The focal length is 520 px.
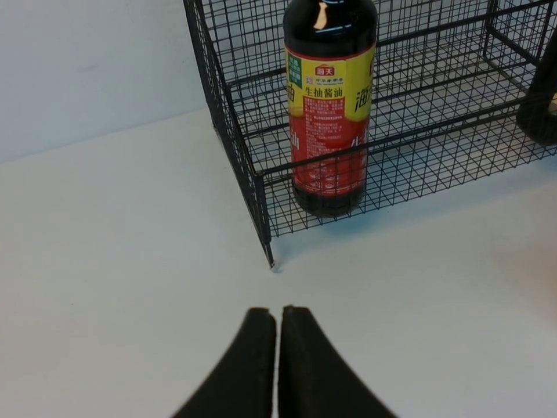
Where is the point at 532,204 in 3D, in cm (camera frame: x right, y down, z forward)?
(24.1, -0.5, 50.4)

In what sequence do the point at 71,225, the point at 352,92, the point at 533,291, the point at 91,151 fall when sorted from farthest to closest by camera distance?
the point at 91,151 > the point at 71,225 > the point at 533,291 > the point at 352,92

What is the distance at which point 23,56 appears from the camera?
1.761ft

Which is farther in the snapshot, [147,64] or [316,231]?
[147,64]

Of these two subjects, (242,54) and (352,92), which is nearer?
(352,92)

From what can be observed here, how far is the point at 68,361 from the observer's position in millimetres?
416

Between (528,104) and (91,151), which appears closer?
(528,104)

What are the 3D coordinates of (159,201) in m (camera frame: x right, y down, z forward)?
(-0.125, -0.008, 0.545)

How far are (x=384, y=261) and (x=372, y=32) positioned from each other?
0.675 ft

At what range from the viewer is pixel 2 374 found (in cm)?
41.2

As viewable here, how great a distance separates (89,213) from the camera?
538 mm

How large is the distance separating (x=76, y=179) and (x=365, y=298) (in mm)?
345

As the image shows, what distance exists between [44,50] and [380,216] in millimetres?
381

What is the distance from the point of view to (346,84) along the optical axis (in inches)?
13.97

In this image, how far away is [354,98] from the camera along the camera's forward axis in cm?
36.5

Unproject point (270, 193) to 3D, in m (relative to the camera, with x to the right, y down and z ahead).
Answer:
(-0.009, -0.016, 0.531)

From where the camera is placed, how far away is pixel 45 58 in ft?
1.792

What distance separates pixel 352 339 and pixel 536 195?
0.243 meters

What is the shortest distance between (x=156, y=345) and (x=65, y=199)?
22.2 centimetres

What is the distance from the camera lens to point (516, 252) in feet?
1.520

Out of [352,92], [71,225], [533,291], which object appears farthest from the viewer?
[71,225]

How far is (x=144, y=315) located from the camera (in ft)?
1.453

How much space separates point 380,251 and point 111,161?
323 mm
